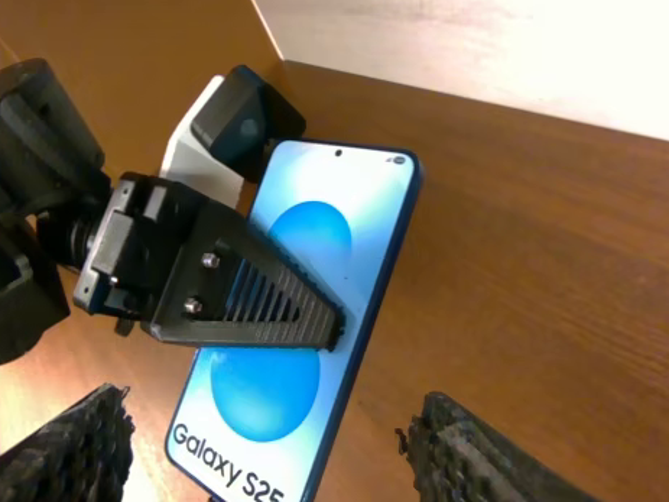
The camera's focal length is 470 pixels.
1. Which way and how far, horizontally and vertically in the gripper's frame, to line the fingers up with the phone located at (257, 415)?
0.7 cm left, 7.1 cm down.
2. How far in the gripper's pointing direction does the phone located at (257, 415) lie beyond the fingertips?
7.0 cm forward.
